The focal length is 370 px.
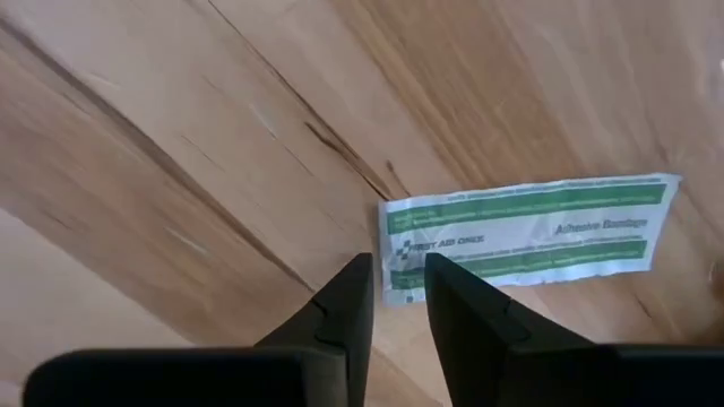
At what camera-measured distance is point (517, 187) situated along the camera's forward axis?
0.12 m

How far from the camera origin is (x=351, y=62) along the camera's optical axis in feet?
0.34

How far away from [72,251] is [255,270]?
60mm

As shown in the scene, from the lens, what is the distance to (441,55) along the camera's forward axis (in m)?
0.10

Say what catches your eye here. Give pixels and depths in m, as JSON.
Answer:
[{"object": "green-and-white strip packet", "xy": [532, 231], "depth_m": 0.130}]

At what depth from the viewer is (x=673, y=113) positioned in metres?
0.12

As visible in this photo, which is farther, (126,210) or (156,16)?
(126,210)

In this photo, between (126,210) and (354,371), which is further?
(126,210)

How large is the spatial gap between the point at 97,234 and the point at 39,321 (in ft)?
0.15

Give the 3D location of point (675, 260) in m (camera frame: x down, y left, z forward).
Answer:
(0.022, -0.118, 0.140)

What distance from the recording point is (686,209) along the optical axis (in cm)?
13.1

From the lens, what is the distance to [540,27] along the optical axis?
10.4 cm

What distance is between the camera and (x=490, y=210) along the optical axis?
4.94 inches

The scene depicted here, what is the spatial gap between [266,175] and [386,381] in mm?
101

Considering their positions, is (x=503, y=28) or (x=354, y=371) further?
(x=503, y=28)

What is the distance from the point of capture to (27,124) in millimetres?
104

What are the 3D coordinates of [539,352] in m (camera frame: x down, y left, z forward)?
(0.020, -0.023, 0.049)
